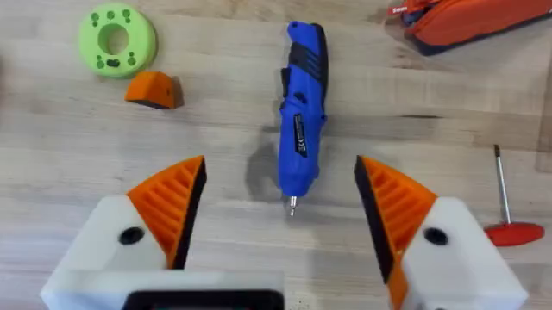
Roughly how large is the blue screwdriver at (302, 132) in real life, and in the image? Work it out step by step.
Actual size ≈ 19.7 cm
Endpoints: (301, 196), (306, 24)
Apparent size = √((306 - 301)² + (196 - 24)²) = 172 px
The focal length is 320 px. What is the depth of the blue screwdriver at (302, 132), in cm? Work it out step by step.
Depth = focal length × actual size / apparent size = 320 × 19.7 / 172 = 36.7 cm
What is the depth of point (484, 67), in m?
0.39
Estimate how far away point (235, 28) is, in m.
0.39
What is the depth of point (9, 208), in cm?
40.6
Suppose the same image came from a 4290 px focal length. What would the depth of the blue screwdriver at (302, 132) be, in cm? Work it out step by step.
Depth = focal length × actual size / apparent size = 4290 × 19.7 / 172 = 491.4 cm
